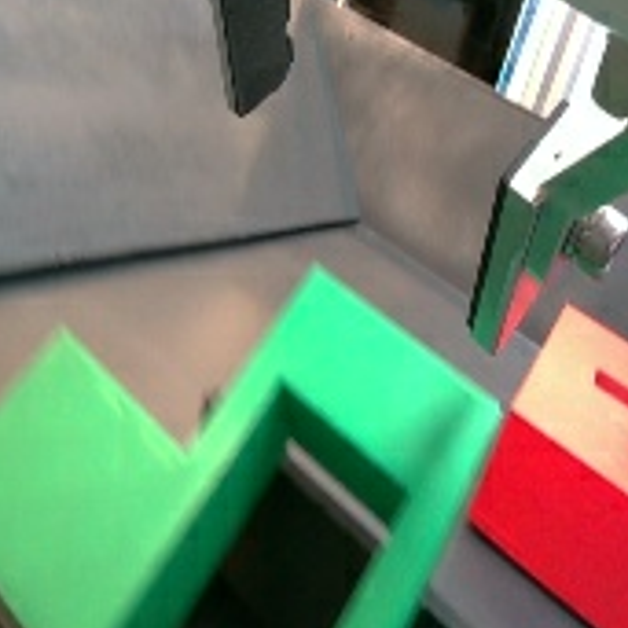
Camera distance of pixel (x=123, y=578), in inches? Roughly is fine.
5 in, roughly.
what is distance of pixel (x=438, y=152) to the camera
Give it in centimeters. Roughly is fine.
Maybe 58 cm.
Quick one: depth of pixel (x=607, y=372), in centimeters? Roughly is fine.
Maybe 36 cm.
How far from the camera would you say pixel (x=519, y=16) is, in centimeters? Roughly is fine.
Its depth is about 250 cm.
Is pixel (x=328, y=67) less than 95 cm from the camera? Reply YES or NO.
YES.
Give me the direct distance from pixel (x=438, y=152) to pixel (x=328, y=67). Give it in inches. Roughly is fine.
I'd say 6 in.
